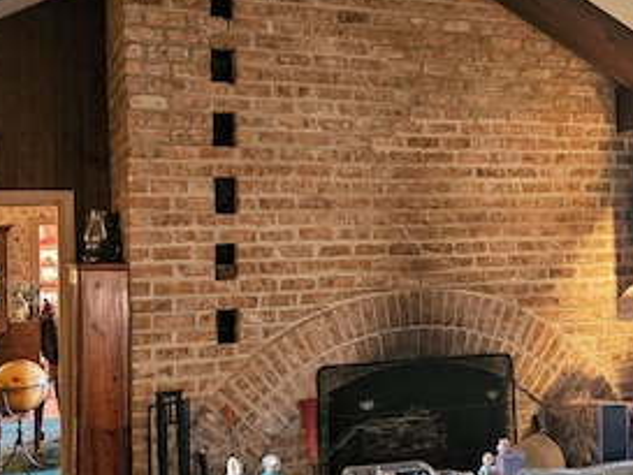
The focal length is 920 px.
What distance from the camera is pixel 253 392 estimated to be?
485cm

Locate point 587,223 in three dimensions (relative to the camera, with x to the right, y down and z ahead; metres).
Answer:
(1.63, -0.08, 5.38)

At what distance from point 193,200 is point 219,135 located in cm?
37

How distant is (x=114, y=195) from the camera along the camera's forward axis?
552 cm

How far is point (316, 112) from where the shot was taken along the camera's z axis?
497cm

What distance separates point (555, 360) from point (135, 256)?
2441 mm

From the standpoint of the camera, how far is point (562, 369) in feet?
17.3

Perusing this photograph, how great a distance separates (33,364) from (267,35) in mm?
4019

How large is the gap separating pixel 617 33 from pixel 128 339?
3.06 m

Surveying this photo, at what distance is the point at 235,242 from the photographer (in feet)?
15.9

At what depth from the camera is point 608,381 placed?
537cm

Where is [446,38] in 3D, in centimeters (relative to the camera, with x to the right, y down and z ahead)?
(74, -114, 519)

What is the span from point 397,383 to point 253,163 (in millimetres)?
1410

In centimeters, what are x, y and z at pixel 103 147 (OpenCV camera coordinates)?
(-125, -54, 572)

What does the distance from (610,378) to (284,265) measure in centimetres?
212

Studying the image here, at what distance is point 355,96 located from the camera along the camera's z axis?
503 centimetres

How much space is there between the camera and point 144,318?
472cm

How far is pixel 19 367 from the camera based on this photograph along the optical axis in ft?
24.7
